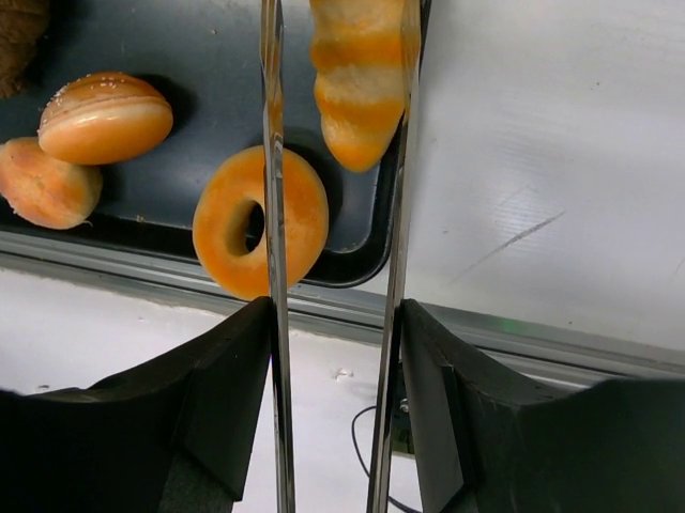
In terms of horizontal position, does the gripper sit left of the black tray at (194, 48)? nope
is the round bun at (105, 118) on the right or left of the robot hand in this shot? left
